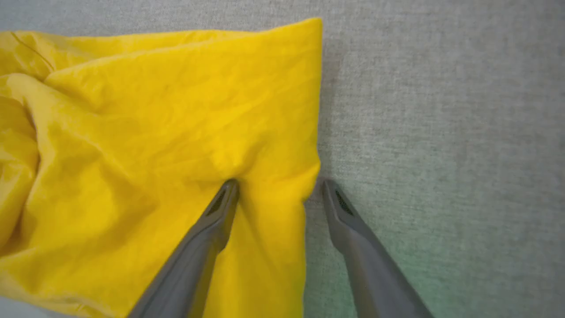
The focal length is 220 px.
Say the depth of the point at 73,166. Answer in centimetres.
9.8 cm
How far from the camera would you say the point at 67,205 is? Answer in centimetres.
9.9 cm
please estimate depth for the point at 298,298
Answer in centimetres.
9.5 cm
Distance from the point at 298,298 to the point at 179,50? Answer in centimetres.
12.2 cm
